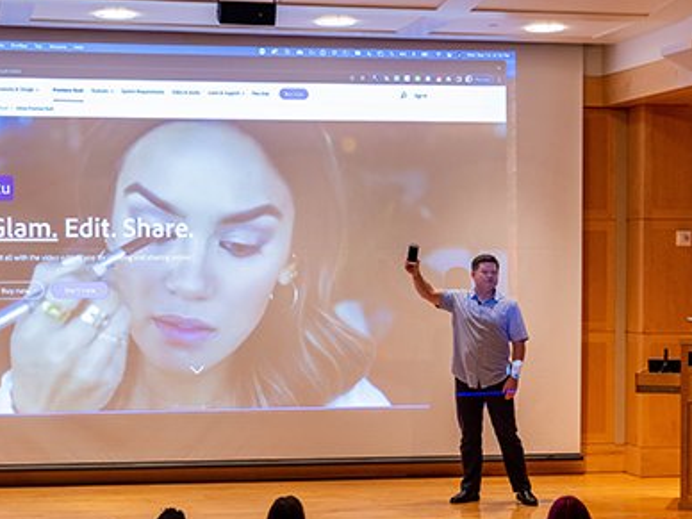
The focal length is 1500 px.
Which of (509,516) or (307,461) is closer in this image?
(509,516)

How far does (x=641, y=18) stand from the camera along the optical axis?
398 inches

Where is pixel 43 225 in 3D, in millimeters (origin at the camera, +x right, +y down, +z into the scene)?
(-2077, -233, 10263)

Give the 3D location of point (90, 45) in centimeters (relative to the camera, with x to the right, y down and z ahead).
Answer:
(-177, -148, 1038)

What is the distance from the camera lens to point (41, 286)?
10.2 metres

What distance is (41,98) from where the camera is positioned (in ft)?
33.8

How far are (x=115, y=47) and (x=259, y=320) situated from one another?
2.15 metres

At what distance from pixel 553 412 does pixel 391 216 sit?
189 centimetres

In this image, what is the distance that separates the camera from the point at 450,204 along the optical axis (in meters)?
10.9

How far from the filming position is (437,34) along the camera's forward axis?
10.7 m

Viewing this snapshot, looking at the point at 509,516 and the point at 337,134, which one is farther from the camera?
the point at 337,134

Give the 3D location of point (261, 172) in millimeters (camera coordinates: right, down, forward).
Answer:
(-599, -618, 10623)

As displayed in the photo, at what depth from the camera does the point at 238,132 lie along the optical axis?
34.7 feet

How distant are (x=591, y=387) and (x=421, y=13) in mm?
3272

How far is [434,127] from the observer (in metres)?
10.9

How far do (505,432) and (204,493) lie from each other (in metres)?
2.13

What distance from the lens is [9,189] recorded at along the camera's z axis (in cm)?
1021

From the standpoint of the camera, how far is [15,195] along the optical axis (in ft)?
33.5

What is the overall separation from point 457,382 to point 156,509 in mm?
2013

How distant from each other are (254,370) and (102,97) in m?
2.18

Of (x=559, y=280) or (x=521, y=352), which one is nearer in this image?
(x=521, y=352)
